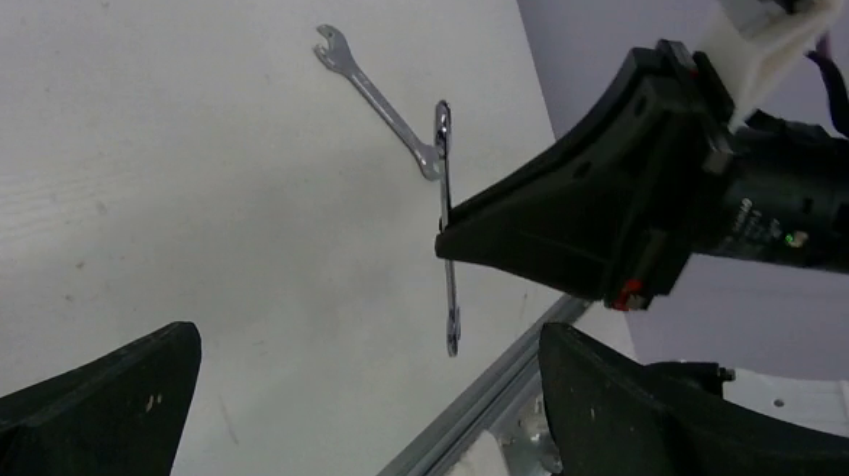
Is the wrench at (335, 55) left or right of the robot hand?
Left
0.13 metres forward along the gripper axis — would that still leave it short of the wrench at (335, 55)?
Yes
